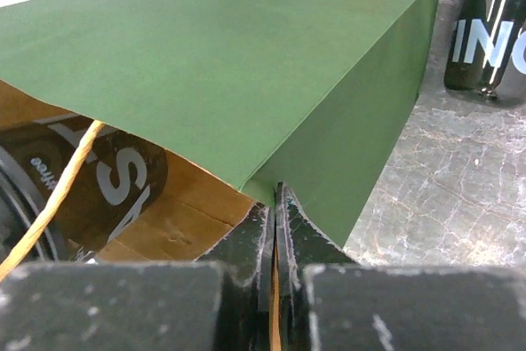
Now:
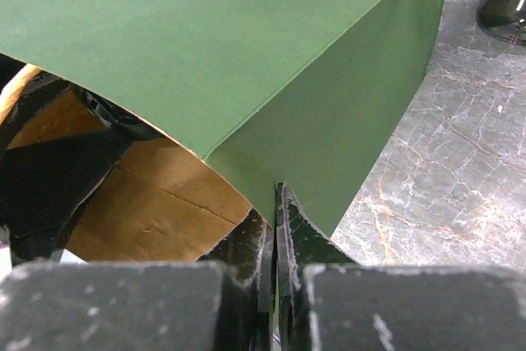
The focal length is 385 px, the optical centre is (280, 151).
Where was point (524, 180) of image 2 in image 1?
[507, 226]
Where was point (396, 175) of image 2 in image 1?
[390, 230]
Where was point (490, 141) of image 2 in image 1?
[471, 192]
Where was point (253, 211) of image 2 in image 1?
on the gripper
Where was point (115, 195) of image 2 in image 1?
hidden
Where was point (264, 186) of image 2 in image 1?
moved
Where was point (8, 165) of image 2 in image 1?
hidden
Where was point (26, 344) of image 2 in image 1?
on the gripper
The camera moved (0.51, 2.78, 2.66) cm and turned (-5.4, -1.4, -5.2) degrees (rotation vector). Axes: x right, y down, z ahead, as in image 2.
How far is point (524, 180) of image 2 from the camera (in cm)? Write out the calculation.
Match in image 1: (507, 226)
Lens distortion: small
With the camera's turn undone = (507, 226) rotated by (5.4, 1.4, 5.2) degrees = (510, 210)
Shift in y = 210 - 180 = 30 px
Pixels from centre = 210 - 151 = 59 px
Depth = (focal length × move down - pixels from centre × move ahead) / shift = (385 × 2.78 - 59 × 2.66) / 30 = (1070.3 - 156.94) / 30 = 913.36 / 30 = 30.4 cm
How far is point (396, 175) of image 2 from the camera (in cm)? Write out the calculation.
Match in image 1: (390, 230)
Lens distortion: small
With the camera's turn undone = (390, 230) rotated by (5.4, 1.4, 5.2) degrees = (392, 203)
Shift in y = 203 - 175 = 28 px
Pixels from centre = 203 - 151 = 52 px
Depth = (focal length × move down - pixels from centre × move ahead) / shift = (385 × 2.78 - 52 × 2.66) / 28 = (1070.3 - 138.32) / 28 = 931.98 / 28 = 33.3 cm
